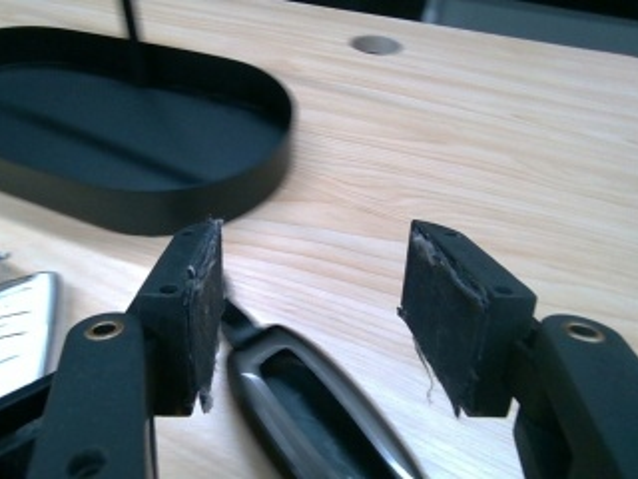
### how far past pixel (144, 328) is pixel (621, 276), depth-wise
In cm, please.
15.9 centimetres

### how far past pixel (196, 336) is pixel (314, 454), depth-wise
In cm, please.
6.2 centimetres

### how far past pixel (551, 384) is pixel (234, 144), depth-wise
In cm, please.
21.3 centimetres

